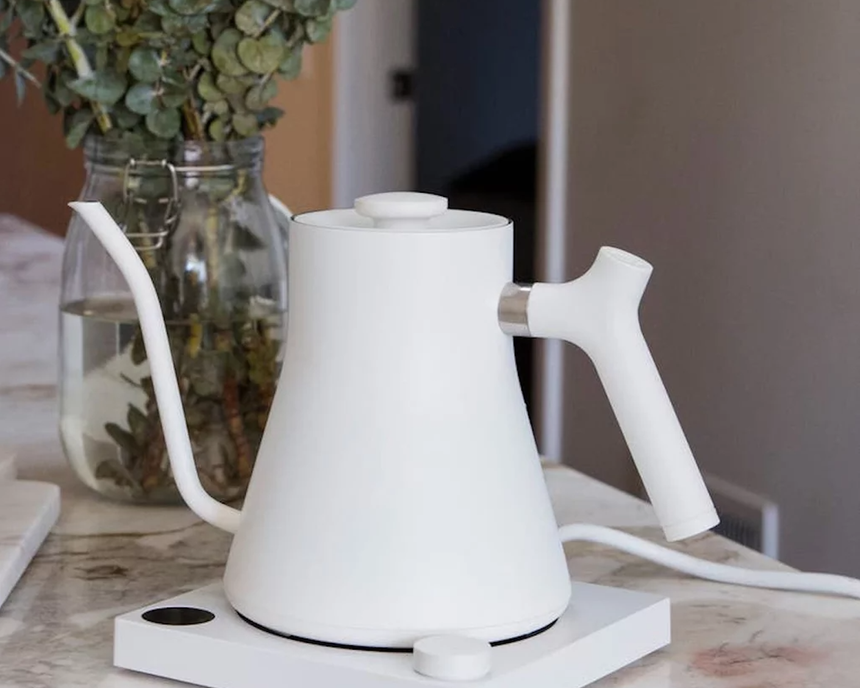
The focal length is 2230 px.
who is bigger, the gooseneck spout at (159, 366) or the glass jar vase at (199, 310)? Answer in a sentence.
Setting the gooseneck spout at (159, 366) against the glass jar vase at (199, 310), the bigger one is the glass jar vase.
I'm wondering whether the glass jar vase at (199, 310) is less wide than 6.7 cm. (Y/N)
N
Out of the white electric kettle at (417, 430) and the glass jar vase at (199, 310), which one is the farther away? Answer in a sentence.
Of the white electric kettle at (417, 430) and the glass jar vase at (199, 310), the more distant from the viewpoint is the glass jar vase.
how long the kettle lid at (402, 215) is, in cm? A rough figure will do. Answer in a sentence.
Taking its longest dimension, the kettle lid at (402, 215) measures about 9 cm.
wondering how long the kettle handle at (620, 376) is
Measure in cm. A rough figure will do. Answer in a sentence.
The true length of the kettle handle at (620, 376), not its pixel size, is 12 cm.
